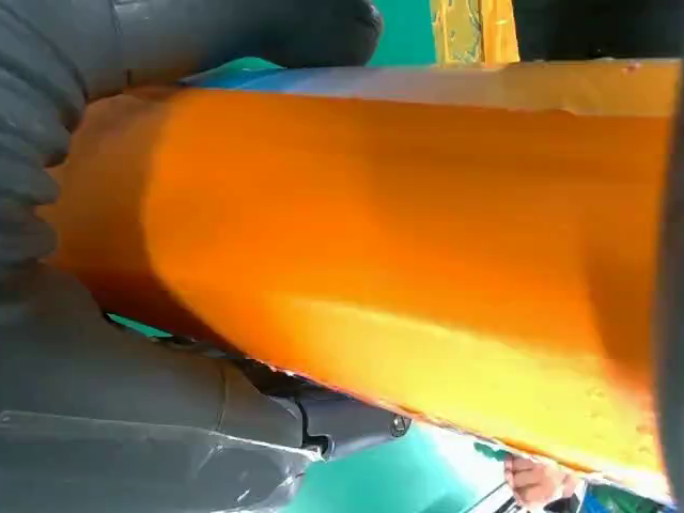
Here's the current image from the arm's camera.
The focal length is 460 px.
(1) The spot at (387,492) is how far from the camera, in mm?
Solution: It's about 533 millimeters away.
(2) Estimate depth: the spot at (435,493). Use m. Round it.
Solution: That's 0.61 meters.
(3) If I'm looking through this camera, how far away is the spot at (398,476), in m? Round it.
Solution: I'd say 0.53 meters.
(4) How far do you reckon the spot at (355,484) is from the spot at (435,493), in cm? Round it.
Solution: Roughly 18 centimeters in a straight line.
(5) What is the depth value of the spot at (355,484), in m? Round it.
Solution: Estimated at 0.48 meters.
